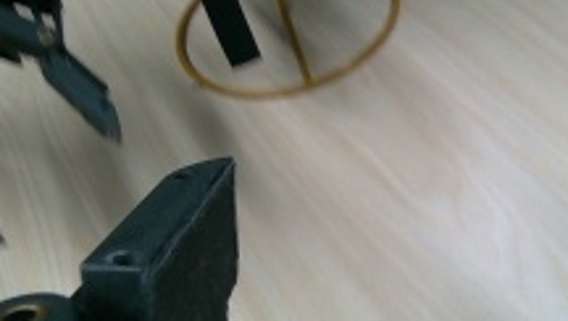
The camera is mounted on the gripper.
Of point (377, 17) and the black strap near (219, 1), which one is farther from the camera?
point (377, 17)
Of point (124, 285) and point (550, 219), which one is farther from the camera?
point (550, 219)
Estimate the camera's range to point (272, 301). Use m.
around 0.277 metres
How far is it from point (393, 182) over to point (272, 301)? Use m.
around 0.085 metres
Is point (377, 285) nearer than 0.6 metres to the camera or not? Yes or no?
yes
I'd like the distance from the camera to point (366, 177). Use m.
around 0.301 metres
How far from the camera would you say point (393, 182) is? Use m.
around 0.294 metres
